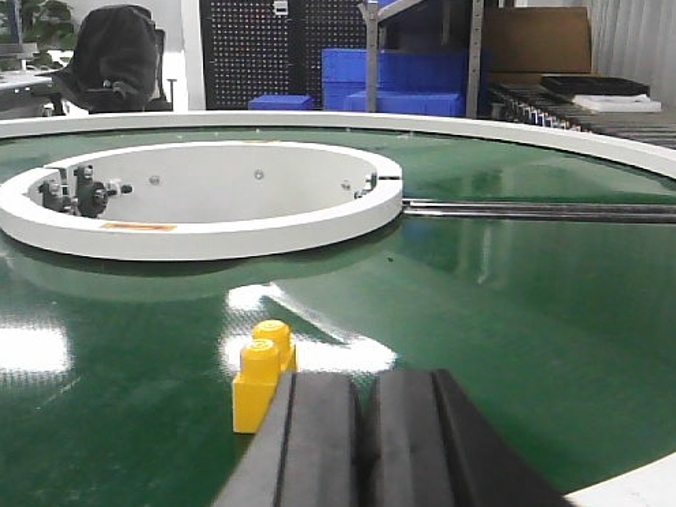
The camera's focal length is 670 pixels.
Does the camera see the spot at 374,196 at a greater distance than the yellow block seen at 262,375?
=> yep
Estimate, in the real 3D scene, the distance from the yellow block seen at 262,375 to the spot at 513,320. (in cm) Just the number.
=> 27.5
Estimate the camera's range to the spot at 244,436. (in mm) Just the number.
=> 443
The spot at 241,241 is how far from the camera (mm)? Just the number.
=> 755
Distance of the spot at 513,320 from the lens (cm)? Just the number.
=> 61.4
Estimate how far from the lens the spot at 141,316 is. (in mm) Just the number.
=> 626
